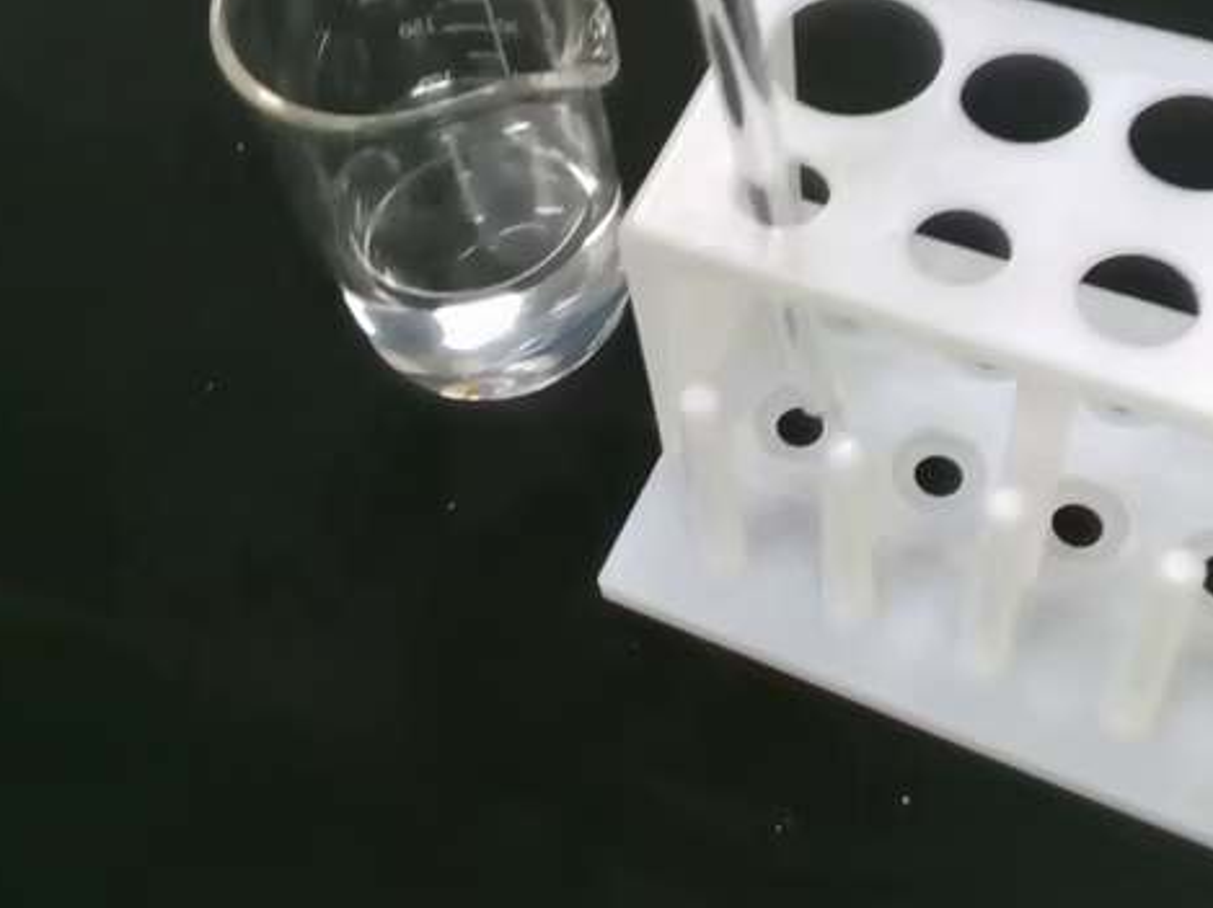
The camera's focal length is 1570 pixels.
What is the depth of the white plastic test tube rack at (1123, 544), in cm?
28.6
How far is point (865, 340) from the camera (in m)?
0.34
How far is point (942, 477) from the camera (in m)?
0.33
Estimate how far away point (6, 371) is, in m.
0.37
